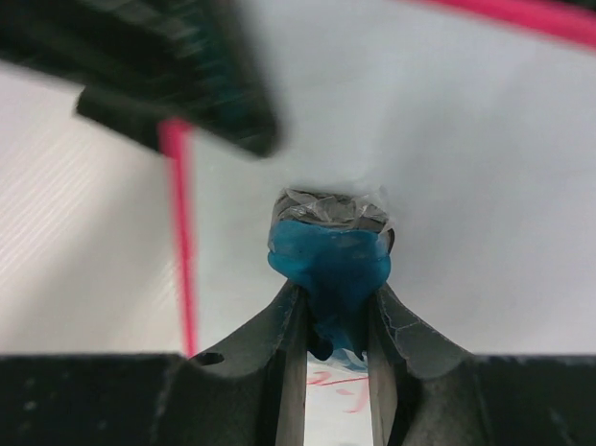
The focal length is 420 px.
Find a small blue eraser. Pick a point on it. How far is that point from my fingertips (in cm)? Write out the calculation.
Where the fingertips would meet: pixel (337, 278), depth: about 15.0 cm
Small blue eraser: pixel (330, 264), depth: about 11.5 cm
Ahead = object depth - fingertip depth = 11.5 - 15.0 = -3.5 cm
Right of the fingertips: about -0.1 cm
Down from the fingertips: about -0.8 cm
Straight-line distance = sqrt(ahead^2 + right^2 + down^2) = sqrt((-3.5)^2 + (-0.1)^2 + (-0.8)^2) = 3.6 cm
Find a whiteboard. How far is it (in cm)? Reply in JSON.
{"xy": [512, 193], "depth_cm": 12.2}
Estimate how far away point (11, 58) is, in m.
0.085
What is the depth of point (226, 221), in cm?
13.5
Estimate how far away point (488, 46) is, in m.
0.093
